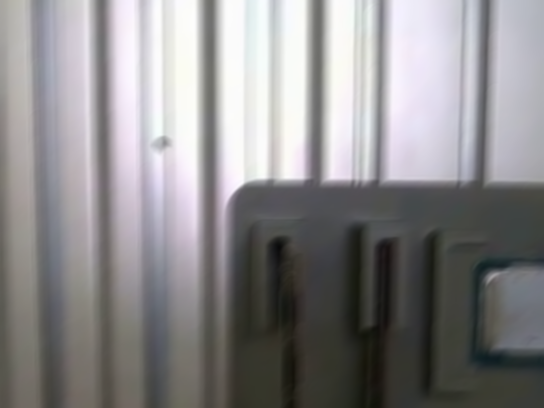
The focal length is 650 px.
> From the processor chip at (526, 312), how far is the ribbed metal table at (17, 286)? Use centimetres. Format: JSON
{"value_cm": 18.5}
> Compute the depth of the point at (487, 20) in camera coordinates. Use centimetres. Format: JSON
{"value_cm": 24.5}
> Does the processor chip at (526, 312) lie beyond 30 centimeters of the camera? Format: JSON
{"value": false}
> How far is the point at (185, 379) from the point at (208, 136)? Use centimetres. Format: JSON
{"value_cm": 9.1}
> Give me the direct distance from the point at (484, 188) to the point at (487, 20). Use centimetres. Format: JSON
{"value_cm": 6.2}
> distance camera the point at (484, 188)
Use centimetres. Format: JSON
{"value_cm": 23.6}
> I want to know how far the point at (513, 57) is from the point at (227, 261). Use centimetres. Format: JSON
{"value_cm": 12.8}
